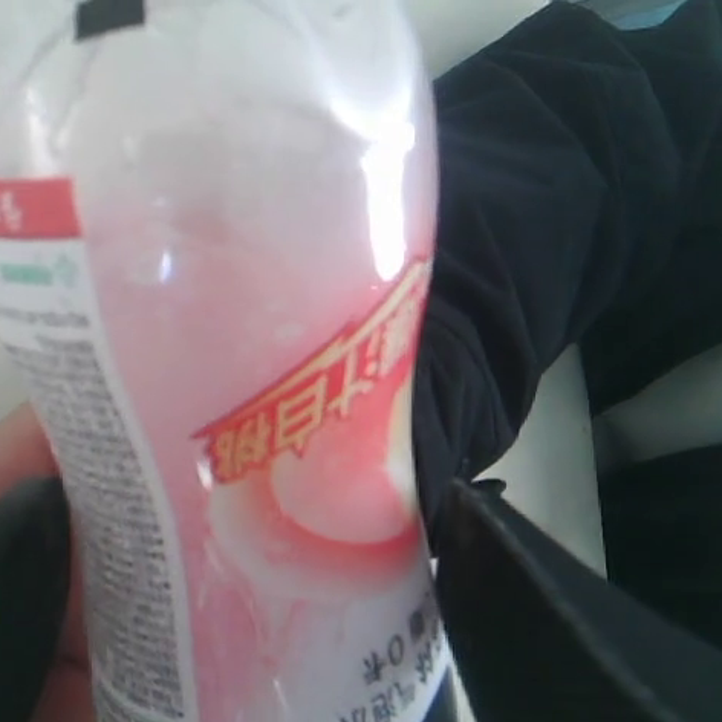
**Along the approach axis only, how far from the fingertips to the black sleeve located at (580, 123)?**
Approximately 241 mm.

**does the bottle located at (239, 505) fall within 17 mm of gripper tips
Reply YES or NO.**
NO

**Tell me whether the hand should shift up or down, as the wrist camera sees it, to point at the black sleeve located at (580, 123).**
Up, toward the black sleeve located at (580, 123).

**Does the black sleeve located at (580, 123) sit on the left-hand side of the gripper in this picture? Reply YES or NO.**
NO

